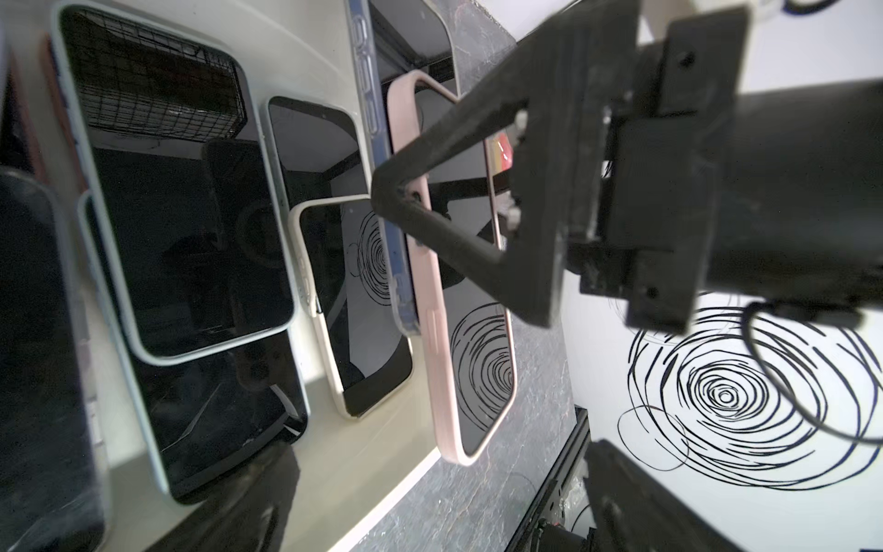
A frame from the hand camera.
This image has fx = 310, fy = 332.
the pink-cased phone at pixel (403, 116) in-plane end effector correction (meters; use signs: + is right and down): [-0.014, -0.087]
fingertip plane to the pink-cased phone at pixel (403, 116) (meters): 0.072
